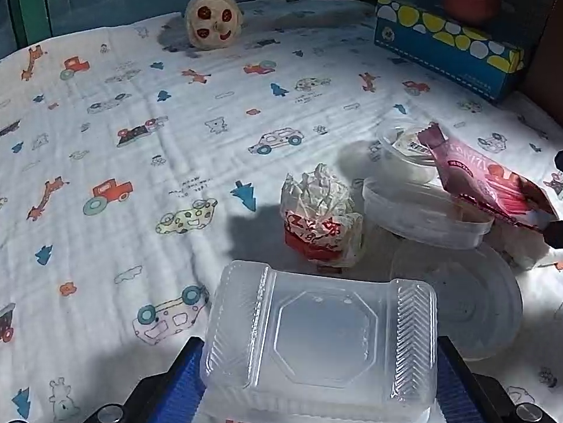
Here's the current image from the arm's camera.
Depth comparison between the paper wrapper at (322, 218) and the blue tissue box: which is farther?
The blue tissue box.

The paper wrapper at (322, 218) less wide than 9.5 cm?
Yep.

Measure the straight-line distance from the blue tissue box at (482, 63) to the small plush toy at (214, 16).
35.4 cm.

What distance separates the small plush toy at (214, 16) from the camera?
38.6 cm.

